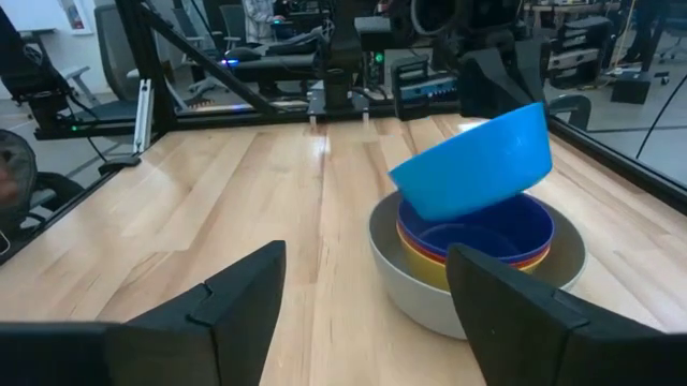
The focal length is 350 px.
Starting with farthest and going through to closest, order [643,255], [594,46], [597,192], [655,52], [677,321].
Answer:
1. [655,52]
2. [597,192]
3. [643,255]
4. [594,46]
5. [677,321]

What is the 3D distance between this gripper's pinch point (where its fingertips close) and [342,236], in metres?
0.27

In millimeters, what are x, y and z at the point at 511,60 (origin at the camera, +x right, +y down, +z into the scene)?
(146, -116, 295)

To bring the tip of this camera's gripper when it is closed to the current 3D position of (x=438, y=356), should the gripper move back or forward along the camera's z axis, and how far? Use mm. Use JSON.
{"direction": "forward", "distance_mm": 137}

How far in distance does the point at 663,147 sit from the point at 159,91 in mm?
3518

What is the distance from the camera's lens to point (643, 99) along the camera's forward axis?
3.60 meters

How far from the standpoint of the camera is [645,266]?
309mm

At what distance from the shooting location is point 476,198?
0.660 feet

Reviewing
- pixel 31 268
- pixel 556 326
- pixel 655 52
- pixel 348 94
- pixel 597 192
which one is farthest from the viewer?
pixel 655 52

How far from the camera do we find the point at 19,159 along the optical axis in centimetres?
82.0

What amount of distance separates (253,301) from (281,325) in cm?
21.7

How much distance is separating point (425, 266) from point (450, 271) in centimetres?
15.1

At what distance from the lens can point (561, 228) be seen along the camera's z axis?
0.886ft

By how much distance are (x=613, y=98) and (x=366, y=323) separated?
4690 millimetres

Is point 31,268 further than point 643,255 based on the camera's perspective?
Yes

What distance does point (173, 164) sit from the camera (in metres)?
0.58

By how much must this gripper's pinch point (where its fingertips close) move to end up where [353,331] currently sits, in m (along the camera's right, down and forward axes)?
(0.000, 0.086, 0.159)

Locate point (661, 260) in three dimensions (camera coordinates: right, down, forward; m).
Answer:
(0.293, 0.058, 0.315)

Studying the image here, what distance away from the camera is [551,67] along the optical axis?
0.30 metres

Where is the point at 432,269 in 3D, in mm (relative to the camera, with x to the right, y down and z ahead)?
(65, 52, 247)

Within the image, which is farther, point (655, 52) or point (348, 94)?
point (655, 52)

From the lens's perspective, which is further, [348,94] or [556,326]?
[348,94]

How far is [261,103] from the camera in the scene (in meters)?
0.73

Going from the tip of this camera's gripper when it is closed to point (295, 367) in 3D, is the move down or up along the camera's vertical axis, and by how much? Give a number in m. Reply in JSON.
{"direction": "down", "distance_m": 0.102}

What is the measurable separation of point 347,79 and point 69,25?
13.832 feet

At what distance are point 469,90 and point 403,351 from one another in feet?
0.72

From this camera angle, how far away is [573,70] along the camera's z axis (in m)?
0.31
